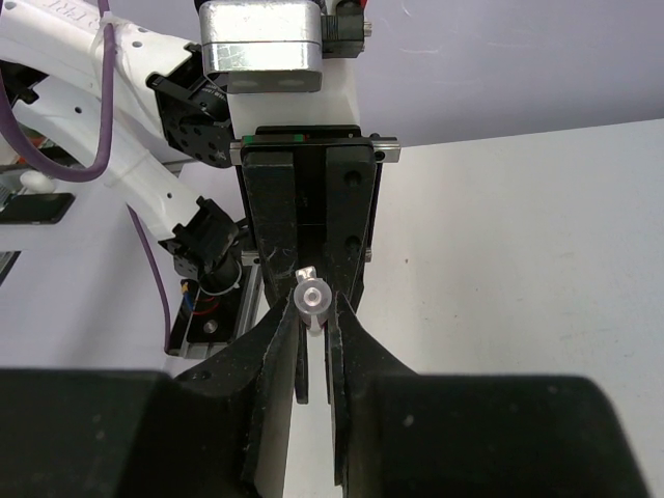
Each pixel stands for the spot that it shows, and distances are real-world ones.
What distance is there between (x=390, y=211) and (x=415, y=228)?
0.175 feet

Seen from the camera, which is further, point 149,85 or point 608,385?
point 608,385

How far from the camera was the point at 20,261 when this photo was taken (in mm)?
738

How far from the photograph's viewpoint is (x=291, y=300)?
133mm

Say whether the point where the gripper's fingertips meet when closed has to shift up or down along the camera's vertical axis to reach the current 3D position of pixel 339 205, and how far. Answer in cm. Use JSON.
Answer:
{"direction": "up", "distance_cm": 3.9}

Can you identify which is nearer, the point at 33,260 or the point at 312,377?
the point at 312,377

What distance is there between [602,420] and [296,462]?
1.504 feet

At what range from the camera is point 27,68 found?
0.363 metres

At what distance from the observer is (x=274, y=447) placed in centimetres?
7.9

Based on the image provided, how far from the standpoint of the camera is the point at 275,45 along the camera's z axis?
5.44 inches

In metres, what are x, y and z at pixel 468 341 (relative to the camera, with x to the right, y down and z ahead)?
(0.161, 0.103, 0.480)

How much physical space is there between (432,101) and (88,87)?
0.541 metres

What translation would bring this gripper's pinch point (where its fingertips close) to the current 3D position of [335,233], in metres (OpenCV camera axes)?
(0.008, -0.027, 0.044)

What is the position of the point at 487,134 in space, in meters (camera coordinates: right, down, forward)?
(0.282, -0.220, 0.737)

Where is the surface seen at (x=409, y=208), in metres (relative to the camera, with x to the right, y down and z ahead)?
(0.119, -0.073, 0.629)

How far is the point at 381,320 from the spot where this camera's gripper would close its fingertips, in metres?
0.384

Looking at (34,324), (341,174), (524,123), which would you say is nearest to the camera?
(341,174)

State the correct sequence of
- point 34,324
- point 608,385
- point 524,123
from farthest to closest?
point 524,123, point 34,324, point 608,385

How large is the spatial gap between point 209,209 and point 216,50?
0.380 m

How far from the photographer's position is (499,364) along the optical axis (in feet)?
1.499

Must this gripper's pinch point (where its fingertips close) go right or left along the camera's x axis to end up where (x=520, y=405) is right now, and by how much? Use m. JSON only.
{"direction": "right", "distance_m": 0.022}

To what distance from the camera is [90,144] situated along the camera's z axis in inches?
15.80

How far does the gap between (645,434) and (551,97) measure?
1.716 feet

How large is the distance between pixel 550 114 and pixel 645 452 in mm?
539

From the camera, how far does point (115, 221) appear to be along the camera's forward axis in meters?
0.756

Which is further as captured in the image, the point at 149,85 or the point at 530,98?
the point at 530,98

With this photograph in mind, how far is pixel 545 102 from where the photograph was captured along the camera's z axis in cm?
67.9
